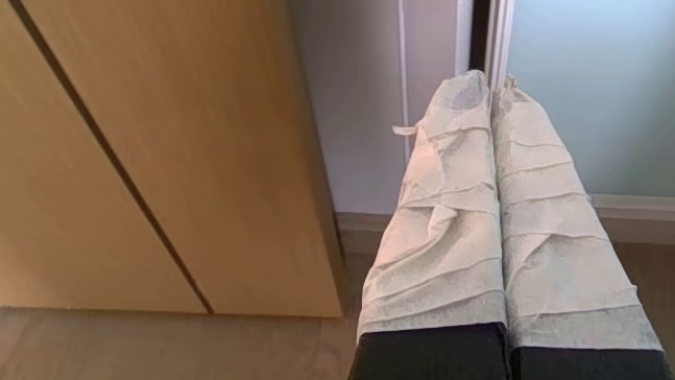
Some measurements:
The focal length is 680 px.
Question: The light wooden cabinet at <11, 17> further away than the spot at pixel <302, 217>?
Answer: no

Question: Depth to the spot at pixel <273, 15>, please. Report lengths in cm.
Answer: 41.4 centimetres

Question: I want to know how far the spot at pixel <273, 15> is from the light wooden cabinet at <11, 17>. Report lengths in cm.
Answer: 15.5 centimetres

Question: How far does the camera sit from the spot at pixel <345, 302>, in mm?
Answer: 796 millimetres

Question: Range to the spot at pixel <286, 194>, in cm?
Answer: 57.3 centimetres

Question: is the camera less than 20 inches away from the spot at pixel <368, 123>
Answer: no

